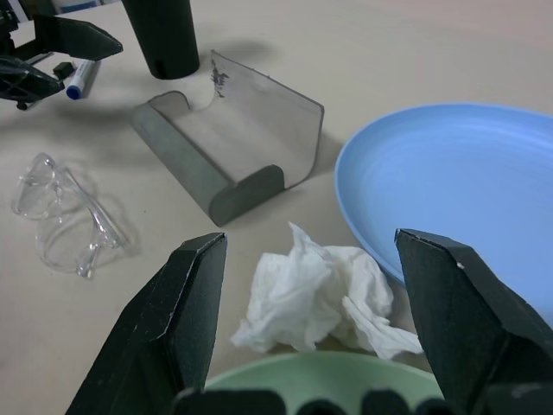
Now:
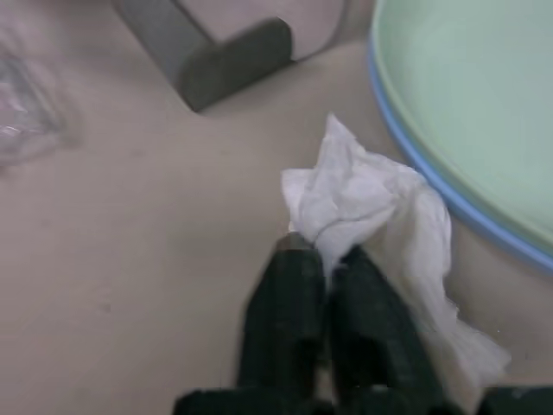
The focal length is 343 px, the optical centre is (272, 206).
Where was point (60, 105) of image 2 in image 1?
[121, 224]
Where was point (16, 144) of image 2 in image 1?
[93, 253]
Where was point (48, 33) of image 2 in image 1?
[114, 179]
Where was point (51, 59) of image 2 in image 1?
[116, 195]
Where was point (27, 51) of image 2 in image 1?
[100, 192]
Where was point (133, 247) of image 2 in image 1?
hidden
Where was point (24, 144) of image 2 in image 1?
[98, 253]
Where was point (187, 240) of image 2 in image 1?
hidden
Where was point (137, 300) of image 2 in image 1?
hidden
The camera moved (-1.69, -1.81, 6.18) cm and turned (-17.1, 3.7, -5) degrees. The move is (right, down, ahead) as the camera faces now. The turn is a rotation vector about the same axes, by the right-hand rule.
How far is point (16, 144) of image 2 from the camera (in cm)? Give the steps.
Same point in image 1: (93, 253)
Lens distortion: small
With the camera's turn undone = (93, 253) rotated by (17.1, -3.7, 5) degrees = (63, 132)
Disparity in x = 63 - 16 = 47 px
Pixels from centre = 63 - 272 = -209 px
Depth = (focal length * move right - pixels from centre * move ahead) / disparity = (343 * (-1.69) - (-209) * 6.18) / 47 = (-579.67 - (-1291.62)) / 47 = 711.95 / 47 = 15.1 cm
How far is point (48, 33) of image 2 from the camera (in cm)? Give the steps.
Same point in image 1: (114, 179)
Lens distortion: small
With the camera's turn undone = (114, 179) rotated by (17.1, -3.7, 5) degrees = (80, 50)
Disparity in x = 80 - 48 = 32 px
Pixels from centre = 80 - 272 = -192 px
Depth = (focal length * move right - pixels from centre * move ahead) / disparity = (343 * (-1.69) - (-192) * 6.18) / 32 = (-579.67 - (-1186.56)) / 32 = 606.89 / 32 = 19.0 cm
